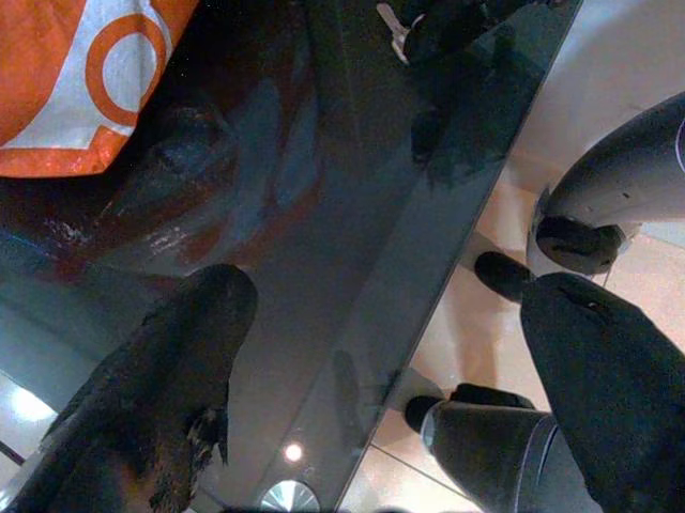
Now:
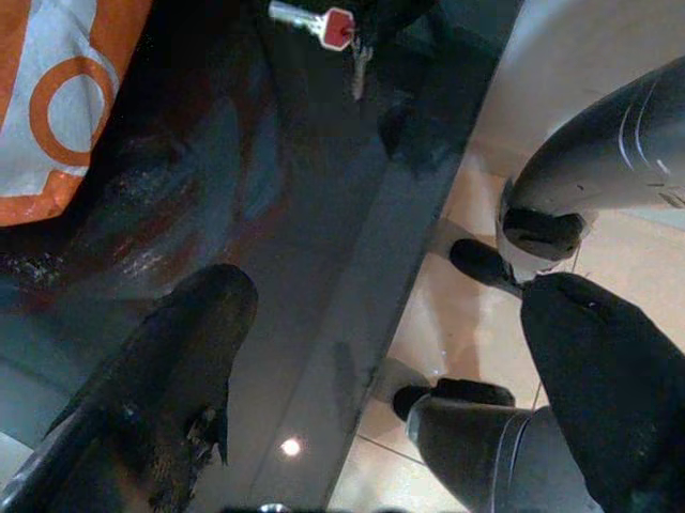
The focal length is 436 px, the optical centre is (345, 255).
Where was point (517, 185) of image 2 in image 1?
[556, 192]
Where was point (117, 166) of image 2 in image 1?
[162, 130]
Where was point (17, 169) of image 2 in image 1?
[68, 119]
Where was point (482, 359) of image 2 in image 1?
[499, 373]
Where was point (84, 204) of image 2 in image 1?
[126, 165]
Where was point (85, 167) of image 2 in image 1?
[131, 127]
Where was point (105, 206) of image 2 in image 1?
[146, 169]
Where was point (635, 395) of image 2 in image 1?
on the gripper
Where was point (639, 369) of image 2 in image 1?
on the gripper
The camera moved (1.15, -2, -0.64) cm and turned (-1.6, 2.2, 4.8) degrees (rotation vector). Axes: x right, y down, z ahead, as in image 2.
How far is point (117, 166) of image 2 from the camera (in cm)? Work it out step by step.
Match in image 1: (162, 130)
Lens distortion: small
With the camera's turn undone = (162, 130) rotated by (1.6, -2.2, -4.8) degrees = (130, 131)
Shift in y = 131 − 166 = -35 px
Pixels from centre = 131 − 255 = -124 px
Depth = (focal length × move down − pixels from centre × move ahead) ÷ shift = (436 × (-2) − (-124) × (-0.64)) ÷ (-35) = (-872 − 79.36) ÷ (-35) = -951.36 ÷ (-35) = 27.2 cm
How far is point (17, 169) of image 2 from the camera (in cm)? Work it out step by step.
Match in image 1: (68, 119)
Lens distortion: small
With the camera's turn undone = (68, 119) rotated by (1.6, -2.2, -4.8) degrees = (30, 127)
Shift in y = 127 − 169 = -42 px
Pixels from centre = 127 − 255 = -128 px
Depth = (focal length × move down − pixels from centre × move ahead) ÷ shift = (436 × (-2) − (-128) × (-0.64)) ÷ (-42) = (-872 − 81.92) ÷ (-42) = -953.92 ÷ (-42) = 22.7 cm
